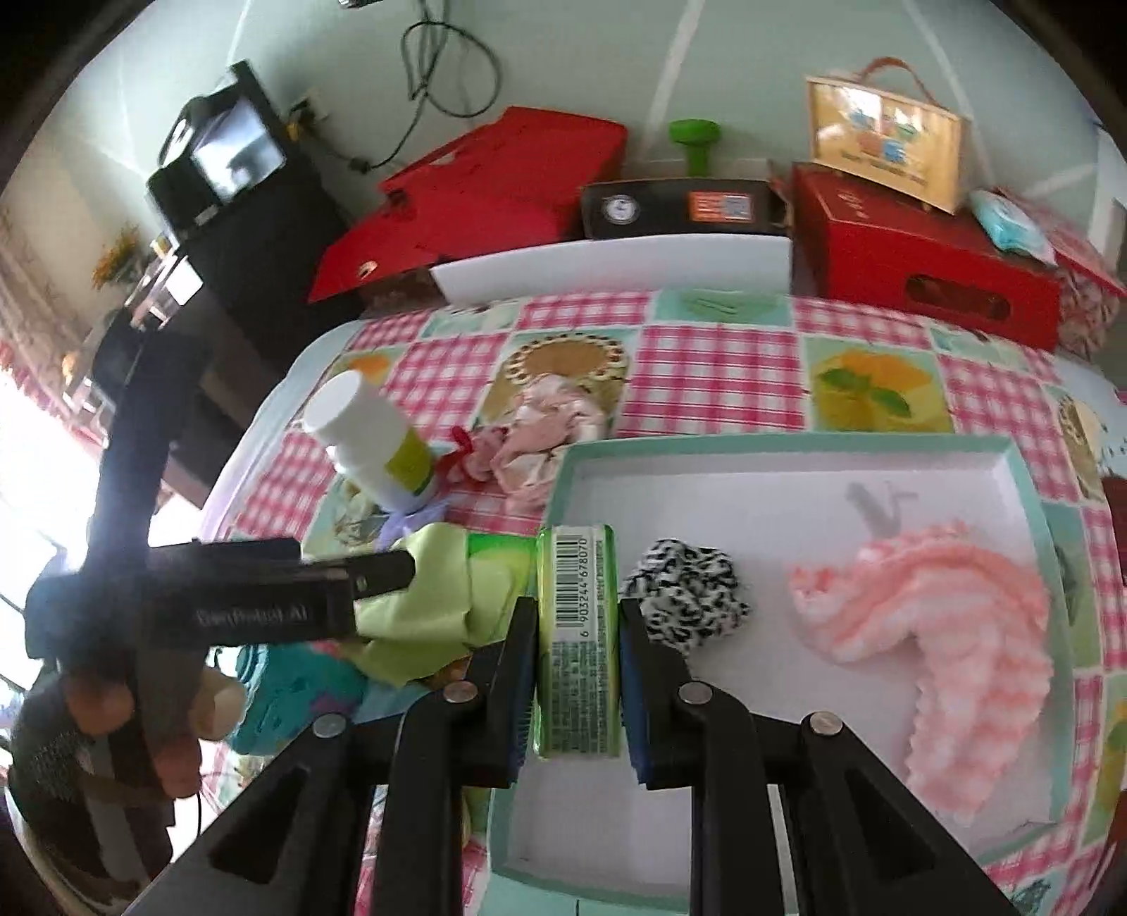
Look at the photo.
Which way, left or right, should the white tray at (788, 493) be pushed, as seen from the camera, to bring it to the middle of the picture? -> left
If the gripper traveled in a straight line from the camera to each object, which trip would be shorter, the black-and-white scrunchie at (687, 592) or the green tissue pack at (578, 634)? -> the green tissue pack
